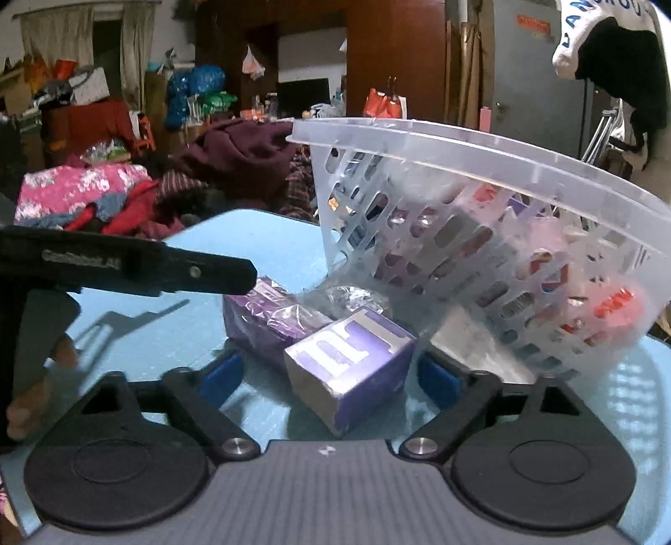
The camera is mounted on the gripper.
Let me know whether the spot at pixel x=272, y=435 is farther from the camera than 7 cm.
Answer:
yes
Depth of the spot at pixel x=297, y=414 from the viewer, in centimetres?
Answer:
Its depth is about 15.4 cm.
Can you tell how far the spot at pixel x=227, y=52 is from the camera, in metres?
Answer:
Somewhere near 2.484 m.
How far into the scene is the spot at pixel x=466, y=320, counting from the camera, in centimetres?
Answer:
It's about 16.4 cm away.
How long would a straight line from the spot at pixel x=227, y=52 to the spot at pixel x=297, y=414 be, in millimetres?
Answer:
Around 3535 mm.
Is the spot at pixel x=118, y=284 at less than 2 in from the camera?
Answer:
no
